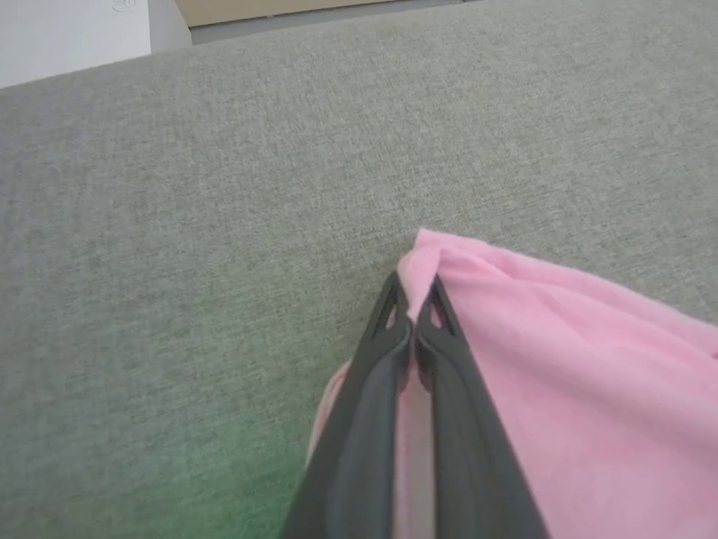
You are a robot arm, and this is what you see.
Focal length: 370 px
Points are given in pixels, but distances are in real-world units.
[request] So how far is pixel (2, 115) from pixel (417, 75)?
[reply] 0.129 m
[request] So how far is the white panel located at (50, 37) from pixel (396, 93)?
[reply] 0.437 m
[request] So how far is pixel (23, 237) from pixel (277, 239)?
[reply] 0.066 m
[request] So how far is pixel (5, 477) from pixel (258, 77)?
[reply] 0.121 m
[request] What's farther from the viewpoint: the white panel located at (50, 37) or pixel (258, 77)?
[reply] the white panel located at (50, 37)
